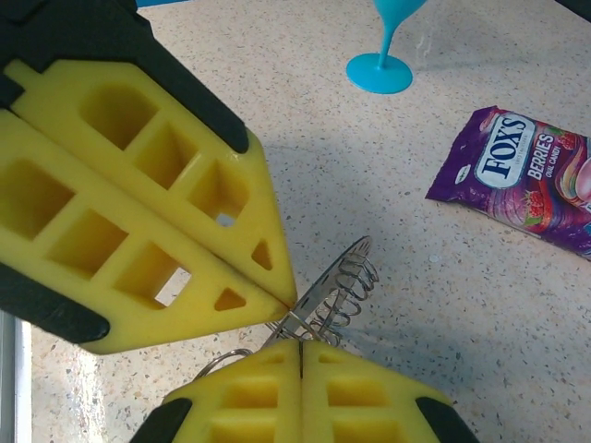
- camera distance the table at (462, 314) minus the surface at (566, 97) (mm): -145
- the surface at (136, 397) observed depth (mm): 215
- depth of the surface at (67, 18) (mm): 60
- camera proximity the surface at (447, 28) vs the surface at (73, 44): surface at (73, 44)
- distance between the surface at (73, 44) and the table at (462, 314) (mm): 263
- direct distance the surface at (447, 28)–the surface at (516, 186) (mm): 296
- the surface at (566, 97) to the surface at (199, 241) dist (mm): 479
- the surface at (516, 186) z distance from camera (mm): 286
